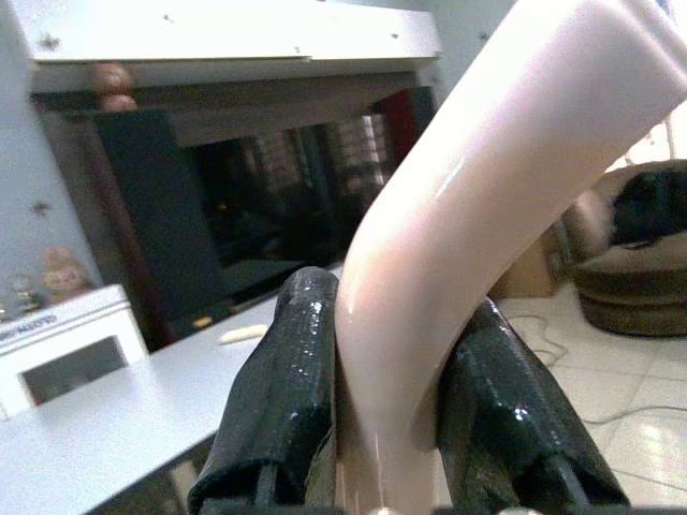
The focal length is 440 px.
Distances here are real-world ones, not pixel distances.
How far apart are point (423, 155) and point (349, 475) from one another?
54 millimetres

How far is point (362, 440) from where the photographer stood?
0.071 metres

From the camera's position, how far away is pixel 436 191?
6.2cm

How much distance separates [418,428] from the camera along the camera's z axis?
7.1 cm

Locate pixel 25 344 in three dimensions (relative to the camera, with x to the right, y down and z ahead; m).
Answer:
(-0.756, 0.220, 1.030)

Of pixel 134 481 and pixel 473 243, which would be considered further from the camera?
pixel 134 481

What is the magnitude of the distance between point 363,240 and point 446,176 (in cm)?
1.6

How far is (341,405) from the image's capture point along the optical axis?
70 millimetres

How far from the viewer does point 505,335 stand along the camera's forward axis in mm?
66

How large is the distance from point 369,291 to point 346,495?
3.7cm

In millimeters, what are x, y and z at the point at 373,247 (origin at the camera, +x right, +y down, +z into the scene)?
(4, -1, 66)

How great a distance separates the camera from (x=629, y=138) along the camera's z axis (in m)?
0.066

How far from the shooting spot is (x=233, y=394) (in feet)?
0.202

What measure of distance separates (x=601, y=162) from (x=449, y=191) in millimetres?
24

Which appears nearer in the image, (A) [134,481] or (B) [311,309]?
(B) [311,309]

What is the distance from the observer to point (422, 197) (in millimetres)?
63

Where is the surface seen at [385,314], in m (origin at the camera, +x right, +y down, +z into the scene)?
(0.006, 0.009, 0.064)

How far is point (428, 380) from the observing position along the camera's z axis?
0.068m
